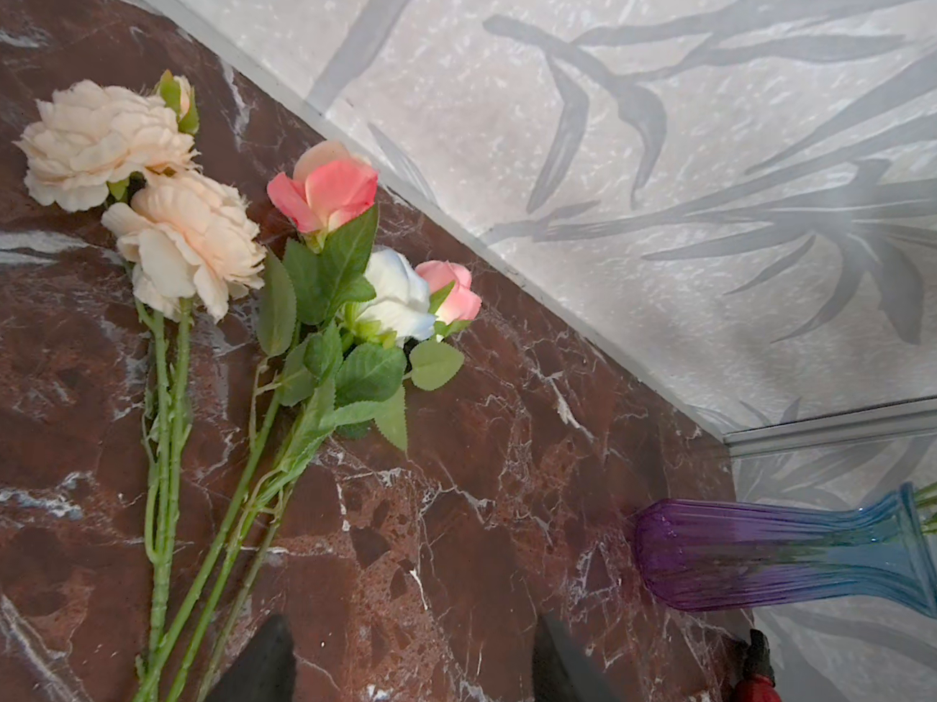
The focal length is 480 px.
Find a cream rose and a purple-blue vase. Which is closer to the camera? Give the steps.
Cream rose: at (186, 231), depth ~ 24.0 cm
Purple-blue vase: at (718, 555), depth ~ 45.9 cm
Compare the depths: 24.0 < 45.9
Answer: cream rose
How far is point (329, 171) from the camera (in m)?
0.31
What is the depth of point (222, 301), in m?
0.25
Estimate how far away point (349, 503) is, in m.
0.31
